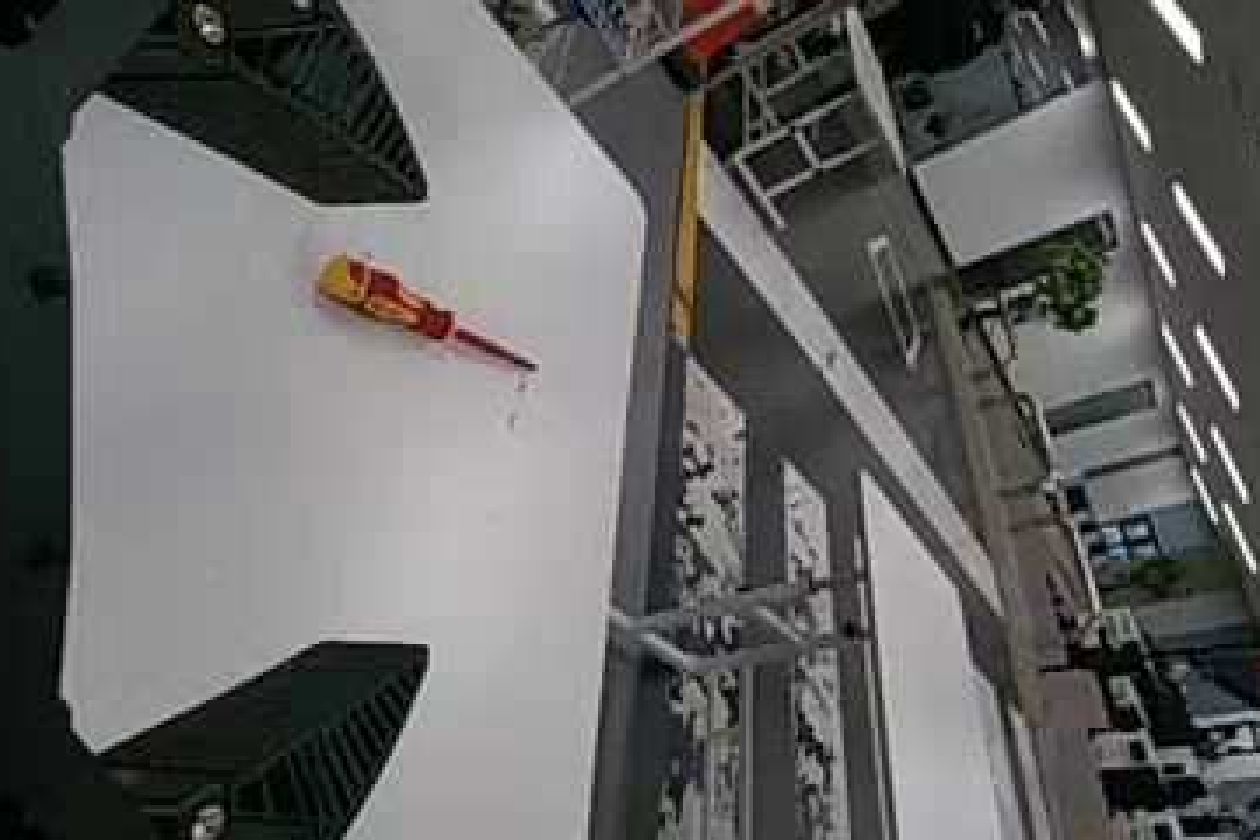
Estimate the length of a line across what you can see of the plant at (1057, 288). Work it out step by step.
Actual span ≈ 84.7 cm
Edges: (1051, 320), (1068, 241)
Span in pixels = √((1068 − 1051)² + (320 − 241)²) = 81 px
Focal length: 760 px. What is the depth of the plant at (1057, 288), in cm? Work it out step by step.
Depth = focal length × actual span ÷ span in pixels = 760 × 84.7 ÷ 81 = 794.7 cm
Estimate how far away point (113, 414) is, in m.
0.356
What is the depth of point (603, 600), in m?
0.632
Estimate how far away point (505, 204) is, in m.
0.687
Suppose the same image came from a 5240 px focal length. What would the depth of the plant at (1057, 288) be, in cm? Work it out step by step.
Depth = focal length × actual span ÷ span in pixels = 5240 × 84.7 ÷ 81 = 5479.4 cm
